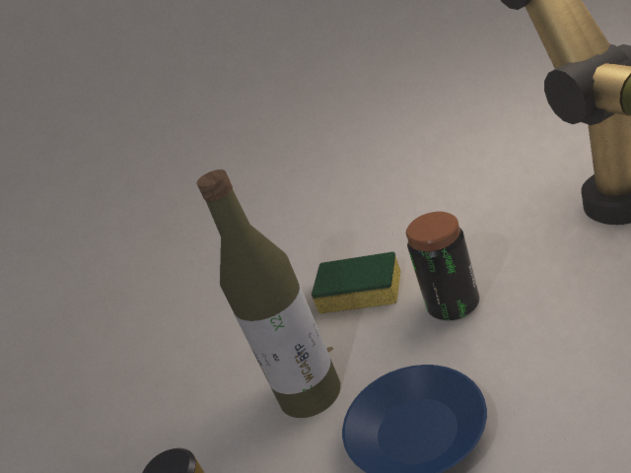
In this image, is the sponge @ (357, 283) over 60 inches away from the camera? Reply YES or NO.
NO.
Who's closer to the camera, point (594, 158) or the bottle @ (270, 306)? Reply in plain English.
From the camera's viewpoint, the closer of point (594, 158) and the bottle @ (270, 306) is the bottle @ (270, 306).
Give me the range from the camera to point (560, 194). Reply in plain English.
The camera sees point (560, 194) at a depth of 40.2 inches.
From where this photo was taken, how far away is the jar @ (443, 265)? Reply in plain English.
The depth of the jar @ (443, 265) is 32.7 inches.
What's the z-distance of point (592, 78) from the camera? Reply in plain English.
The depth at point (592, 78) is 32.6 inches.
